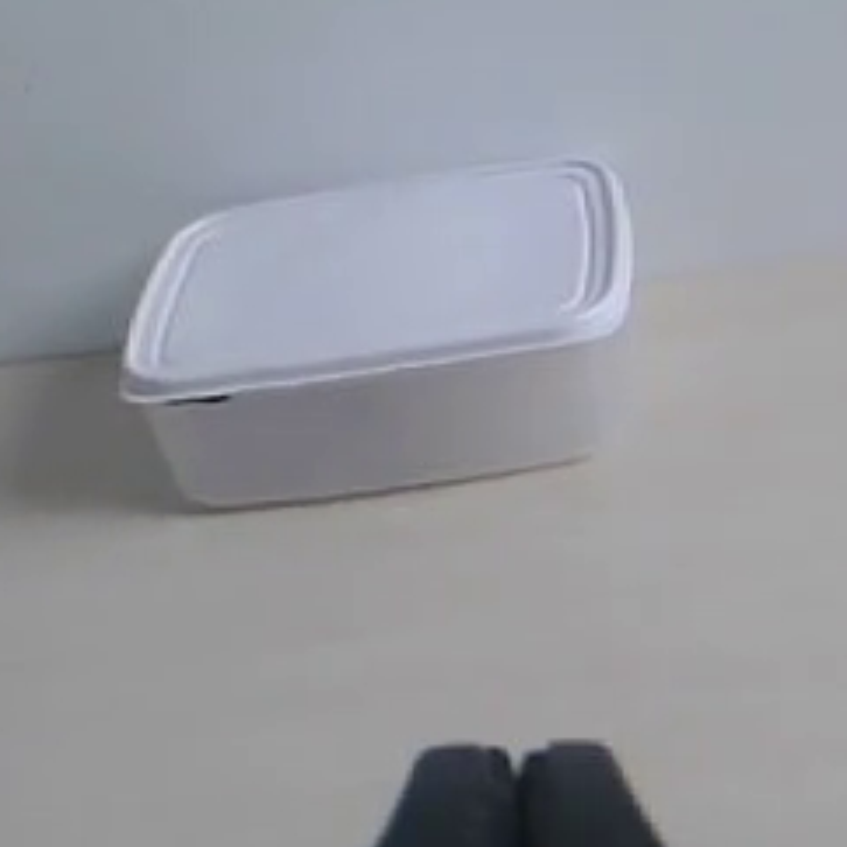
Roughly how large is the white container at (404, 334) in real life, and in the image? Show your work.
Real size ≈ 18.4 cm
Edge pixels: (124, 368), (627, 305)
Apparent size = √((627 − 124)² + (368 − 305)²) = 507 px
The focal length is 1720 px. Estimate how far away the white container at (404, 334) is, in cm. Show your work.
Depth = focal length × real size / apparent size = 1720 × 18.4 / 507 = 62.4 cm
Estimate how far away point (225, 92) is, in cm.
69.7
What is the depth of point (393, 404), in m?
0.617
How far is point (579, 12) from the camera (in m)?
0.669
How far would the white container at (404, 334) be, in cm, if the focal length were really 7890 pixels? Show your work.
Depth = focal length × real size / apparent size = 7890 × 18.4 / 507 = 286.3 cm
